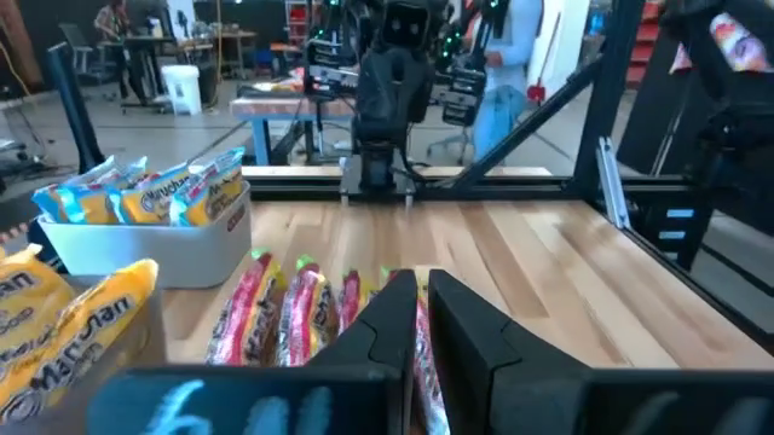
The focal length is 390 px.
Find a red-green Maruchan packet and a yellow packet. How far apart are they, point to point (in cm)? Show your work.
Red-green Maruchan packet: at (310, 315), depth ≈ 23.5 cm
Yellow packet: at (36, 294), depth ≈ 28.6 cm
Difference in the image plane ≈ 21.2 cm
Depth difference = 28.6 − 23.5 = 5.1 cm
Distance = √(difference in the image plane² + depth difference²) = √(21.2² + 5.1²) = 21.8 cm
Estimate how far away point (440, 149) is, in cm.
360.1
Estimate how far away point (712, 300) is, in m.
0.426
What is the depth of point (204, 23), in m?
5.175
